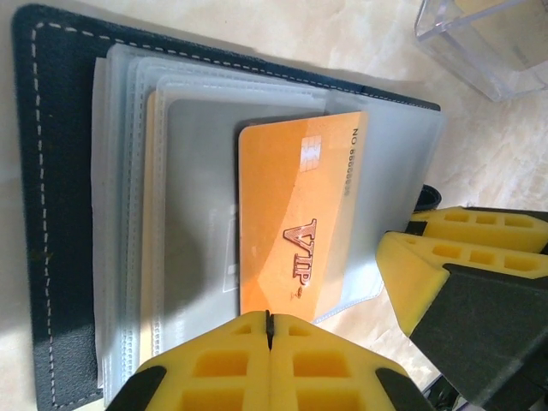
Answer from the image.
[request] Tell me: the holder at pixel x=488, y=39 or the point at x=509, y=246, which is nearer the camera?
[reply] That would be the point at x=509, y=246.
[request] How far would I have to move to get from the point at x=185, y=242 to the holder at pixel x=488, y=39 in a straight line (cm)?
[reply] It's about 18.1 centimeters.
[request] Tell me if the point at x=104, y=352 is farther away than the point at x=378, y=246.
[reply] No
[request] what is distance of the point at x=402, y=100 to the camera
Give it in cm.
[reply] Looks like 14.6 centimeters.
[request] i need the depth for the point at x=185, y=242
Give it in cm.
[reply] About 9.4 centimeters.
